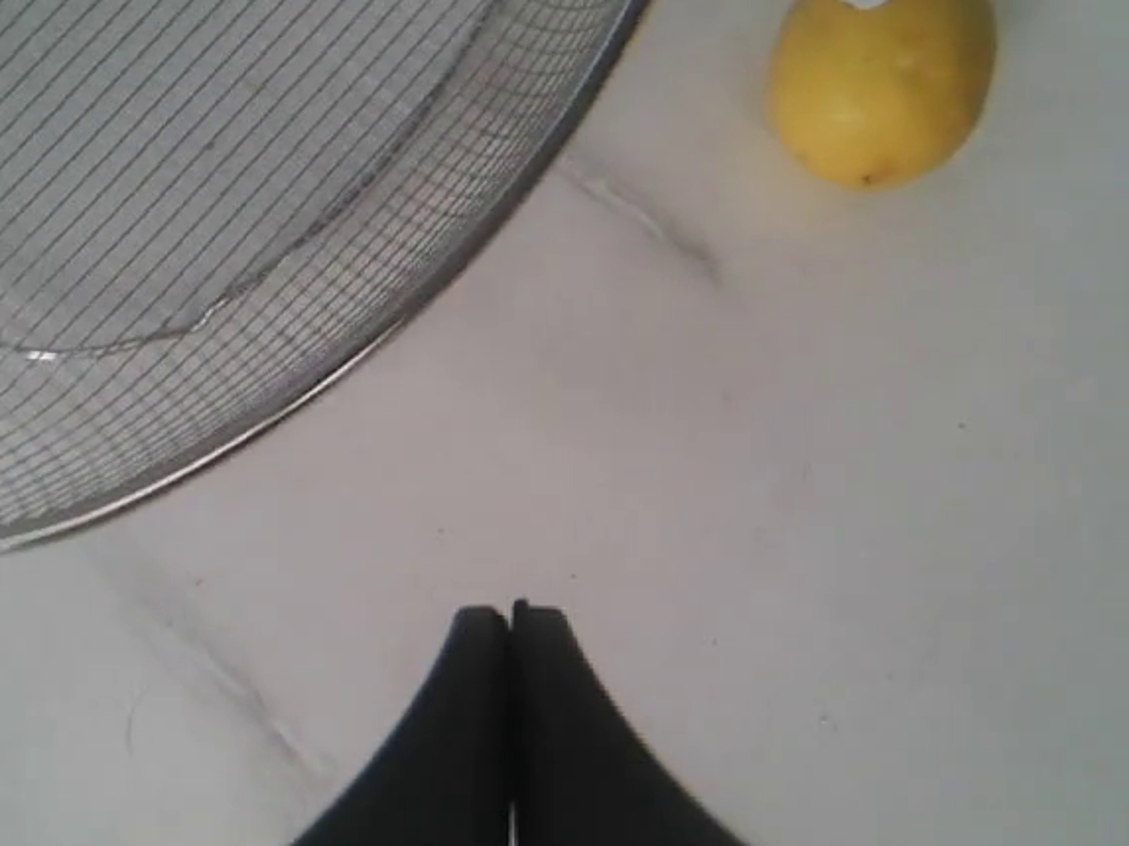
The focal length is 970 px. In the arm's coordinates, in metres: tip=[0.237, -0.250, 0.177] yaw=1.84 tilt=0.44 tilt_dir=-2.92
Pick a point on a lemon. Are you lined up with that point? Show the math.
Lemon: at (881, 79)
Where the gripper would land: (488, 573)
Gap right in the image ≈ 0.094 m
Gap up in the image ≈ 0.122 m
Image right, in the arm's axes = (cos(yaw), sin(yaw)) = (cos(1.84), sin(1.84)) = (-0.266, 0.964)
Image up, in the arm's axes = (-sin(yaw), cos(yaw)) = (-0.964, -0.266)
Move = gap right × image right + gap up × image up = 0.094 × (-0.266, 0.964) + 0.122 × (-0.964, -0.266) = (-0.143, 0.058) m
New position = tip + move = (0.237, -0.250) + (-0.143, 0.058) = (0.094, -0.192) m
Distance to move = √((-0.143)² + 0.058²) = 0.154 m
Lined up (within 0.02 m)? 0.154 ≥ 0.02, so no
